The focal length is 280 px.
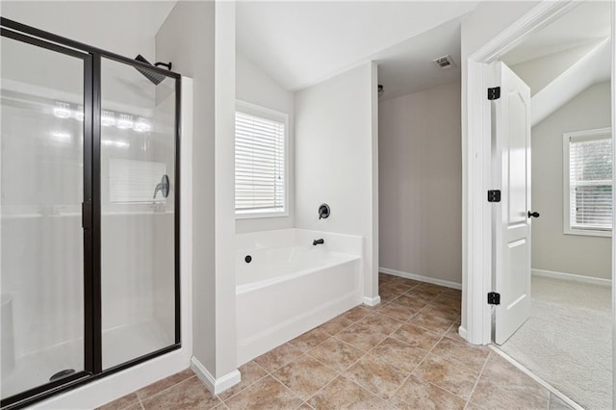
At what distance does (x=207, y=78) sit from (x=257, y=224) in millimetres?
1895

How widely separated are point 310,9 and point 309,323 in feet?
8.95

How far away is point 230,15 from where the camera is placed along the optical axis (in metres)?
1.66

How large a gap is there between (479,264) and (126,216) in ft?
8.70

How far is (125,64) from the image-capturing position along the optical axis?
173 centimetres

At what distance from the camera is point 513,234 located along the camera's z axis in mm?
2164

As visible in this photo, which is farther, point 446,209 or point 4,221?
point 446,209

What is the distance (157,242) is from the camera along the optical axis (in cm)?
205

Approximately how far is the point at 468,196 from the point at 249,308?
71.5 inches

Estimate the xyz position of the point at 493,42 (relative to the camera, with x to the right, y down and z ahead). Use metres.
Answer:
(1.25, -1.09, 1.86)

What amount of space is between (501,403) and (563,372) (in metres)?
0.64

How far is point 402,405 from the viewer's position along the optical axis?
1477 millimetres

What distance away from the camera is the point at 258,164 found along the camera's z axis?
335cm

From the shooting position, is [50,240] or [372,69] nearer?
[50,240]

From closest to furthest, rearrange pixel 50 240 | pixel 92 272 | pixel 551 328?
pixel 92 272 < pixel 50 240 < pixel 551 328

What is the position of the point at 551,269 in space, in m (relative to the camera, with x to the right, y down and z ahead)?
(3.40, 0.91, 3.86)

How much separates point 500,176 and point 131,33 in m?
3.32

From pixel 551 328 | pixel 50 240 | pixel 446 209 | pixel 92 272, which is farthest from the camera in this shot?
pixel 446 209

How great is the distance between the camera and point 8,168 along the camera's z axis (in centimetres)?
174

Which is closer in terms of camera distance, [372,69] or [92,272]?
[92,272]

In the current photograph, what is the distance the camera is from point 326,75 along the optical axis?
3.18 metres

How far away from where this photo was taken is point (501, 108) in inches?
79.2

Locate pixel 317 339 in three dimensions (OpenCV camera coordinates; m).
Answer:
(0.07, 1.07, 2.19)
